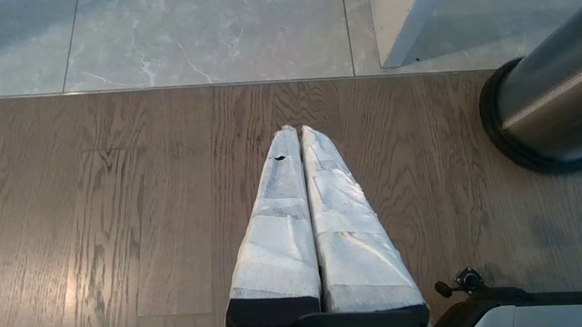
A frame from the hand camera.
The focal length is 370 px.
Assess if the spot at (239, 33) is at a larger distance from the camera than the spot at (162, 285).
A: Yes
B: No

A

depth of the spot at (20, 250)
A: 130.7 centimetres
B: 62.8 centimetres

B

The spot at (550, 130) vs the spot at (16, 101), which is nearer the lens?
A: the spot at (550, 130)
B: the spot at (16, 101)

A

